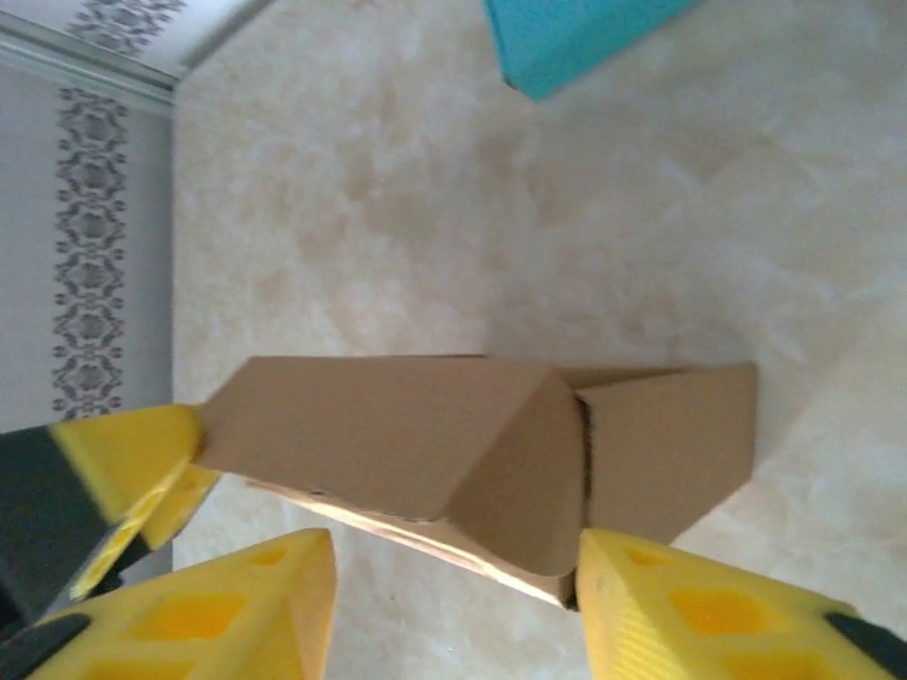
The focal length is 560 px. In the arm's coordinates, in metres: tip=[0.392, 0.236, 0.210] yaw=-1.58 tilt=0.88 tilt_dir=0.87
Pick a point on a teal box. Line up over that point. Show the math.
Teal box: at (549, 41)
Where the gripper would land: (769, 448)
Offset right in the image ≈ -0.083 m
Offset up in the image ≈ 0.201 m
Image right, in the arm's axes = (cos(yaw), sin(yaw)) = (cos(-1.58), sin(-1.58)) = (-0.009, -1.000)
Image up, in the arm's axes = (-sin(yaw), cos(yaw)) = (1.000, -0.009)
Move = offset right * image right + offset up * image up = -0.083 * (-0.009, -1.000) + 0.201 * (1.000, -0.009) = (0.202, 0.081) m
Target = tip + move = (0.392, 0.236) + (0.202, 0.081) = (0.594, 0.317) m
Distance to move = sqrt(0.202^2 + 0.081^2) = 0.218 m
Lined up before moving (within 0.02 m)? 0.218 >= 0.02, so no
